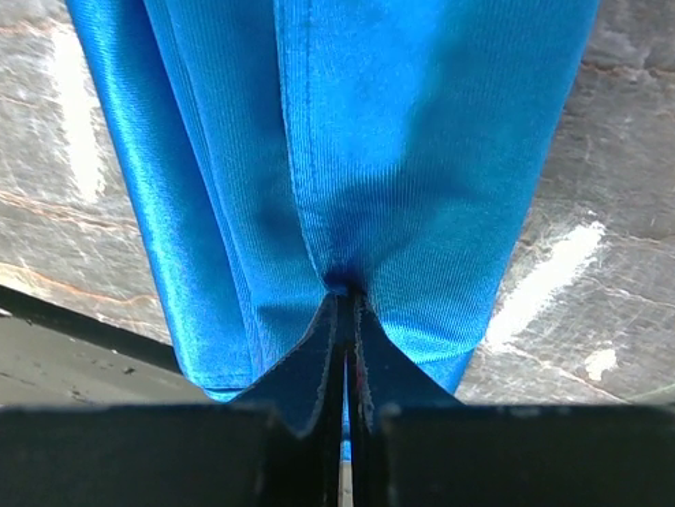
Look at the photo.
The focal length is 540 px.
Distance of the napkin near (384, 81) relative to the point at (644, 63)?
Approx. 4.4 cm.
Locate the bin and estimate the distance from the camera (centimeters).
Can't see any bin.
What's the depth to the point at (370, 92)?
Approx. 9.9 cm.
